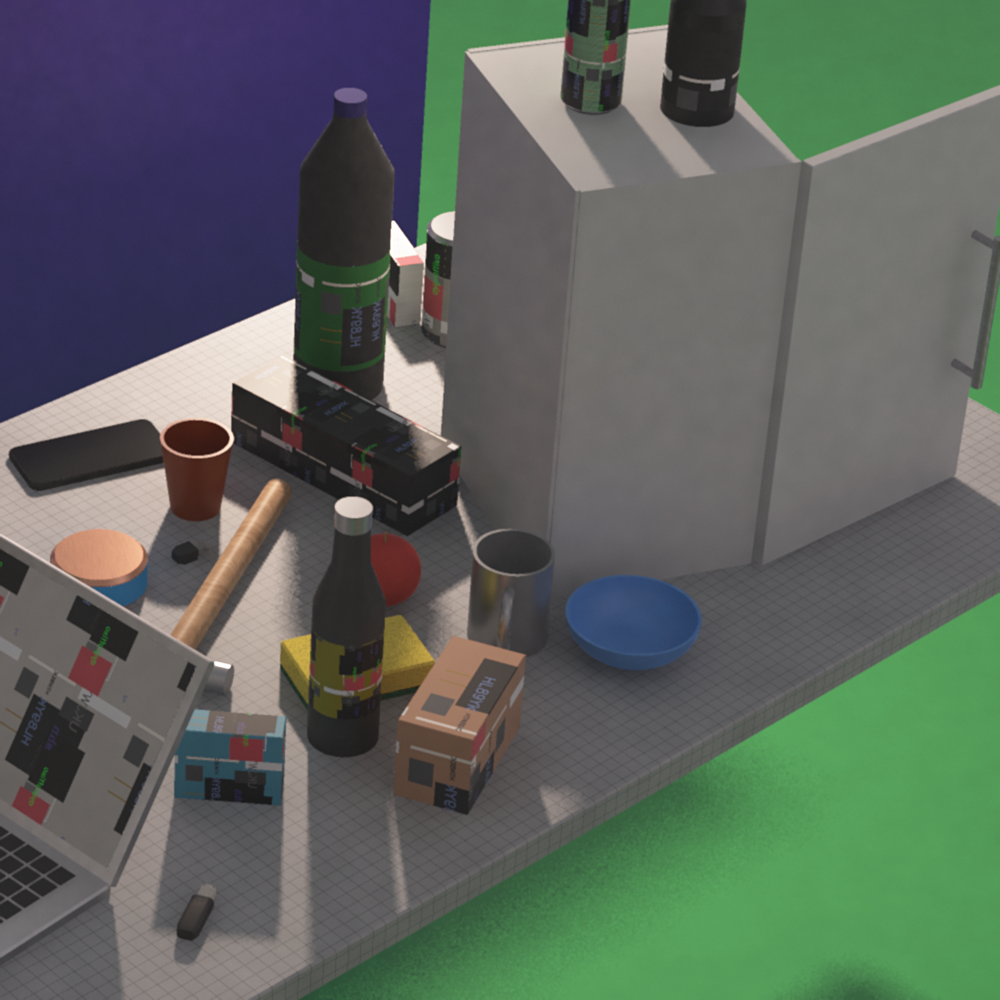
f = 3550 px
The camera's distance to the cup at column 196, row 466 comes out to 3.17 meters.
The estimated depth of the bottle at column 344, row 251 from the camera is 3.29 meters.
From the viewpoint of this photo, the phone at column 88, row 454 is 3.28 meters away.
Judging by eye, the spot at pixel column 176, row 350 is 3.46 meters from the camera.
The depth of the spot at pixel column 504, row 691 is 2.91 meters.
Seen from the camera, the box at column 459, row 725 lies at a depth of 2.87 meters.
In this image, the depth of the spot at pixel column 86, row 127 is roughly 3.59 meters.
